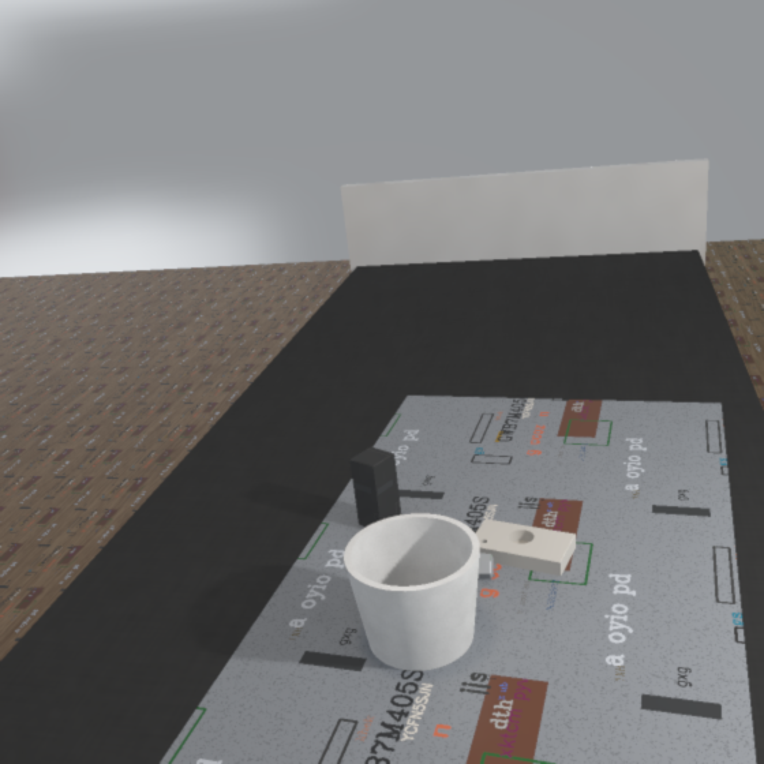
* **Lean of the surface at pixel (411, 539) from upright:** 7°
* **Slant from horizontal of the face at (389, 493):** 90°
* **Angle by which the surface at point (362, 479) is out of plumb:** 0°
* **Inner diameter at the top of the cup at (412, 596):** 7.7 centimetres
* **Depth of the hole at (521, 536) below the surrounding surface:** 1.0 centimetres
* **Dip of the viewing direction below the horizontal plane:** 22°
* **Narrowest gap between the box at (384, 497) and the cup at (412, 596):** 8.7 centimetres
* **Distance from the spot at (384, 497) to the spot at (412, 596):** 17.9 centimetres
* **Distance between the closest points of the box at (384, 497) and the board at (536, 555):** 7.2 centimetres
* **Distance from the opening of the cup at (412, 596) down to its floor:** 6.4 centimetres
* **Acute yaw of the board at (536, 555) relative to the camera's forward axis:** 60°
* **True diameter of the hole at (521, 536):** 1.9 centimetres
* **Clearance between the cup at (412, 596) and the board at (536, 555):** 5.5 centimetres
